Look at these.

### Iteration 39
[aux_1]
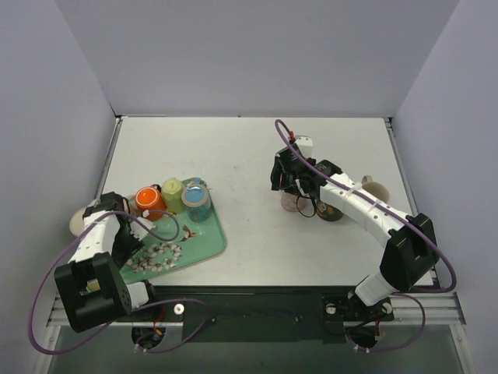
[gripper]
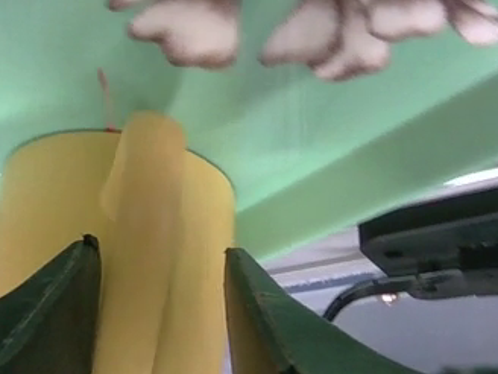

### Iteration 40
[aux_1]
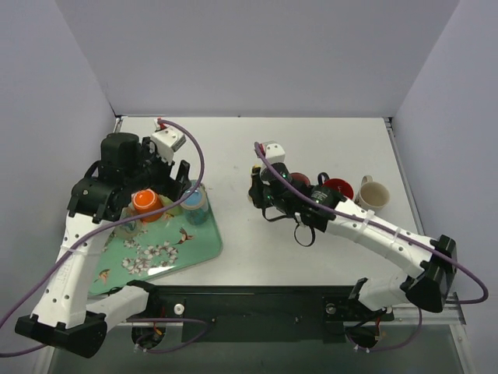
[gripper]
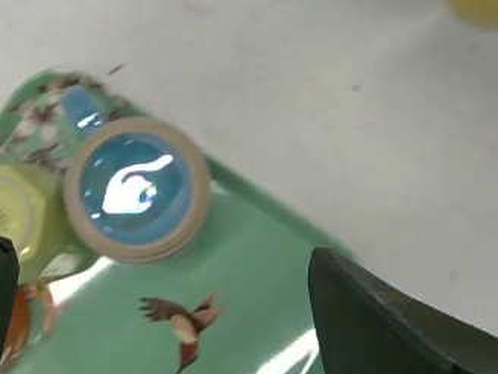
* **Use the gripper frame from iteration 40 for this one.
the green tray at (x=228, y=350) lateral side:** Right.
